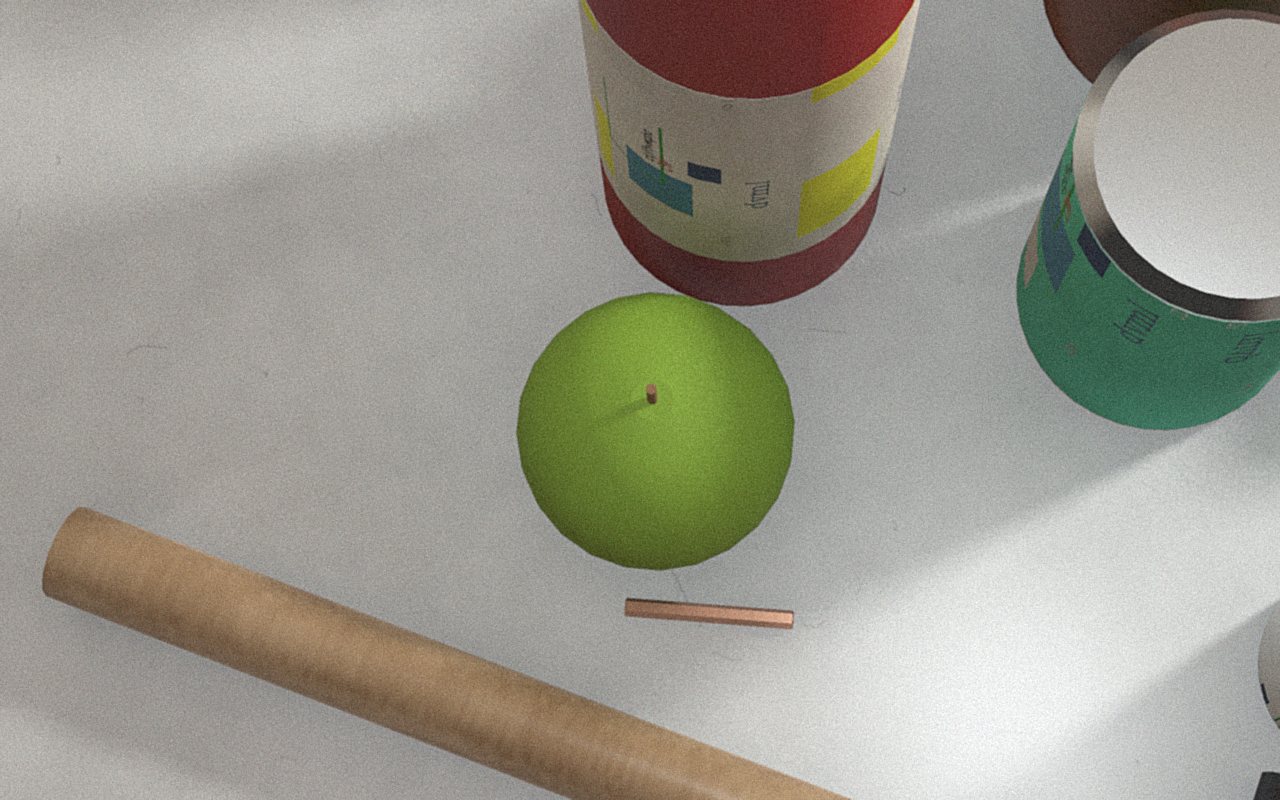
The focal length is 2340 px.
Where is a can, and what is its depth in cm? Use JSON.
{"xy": [1165, 229], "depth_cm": 51.6}
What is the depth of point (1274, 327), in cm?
52.1
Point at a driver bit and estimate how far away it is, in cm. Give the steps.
Location: (709, 613)
Edge pixels: (625, 606), (792, 620)
Size in pixels = sqrt((792 - 625)^2 + (620 - 606)^2) = 168 px
True size ≈ 4.3 cm
Depth = focal length * true size / size in pixels = 2340 * 4.3 / 168 = 59.9 cm
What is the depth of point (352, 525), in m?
0.62
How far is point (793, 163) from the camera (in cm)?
52.5
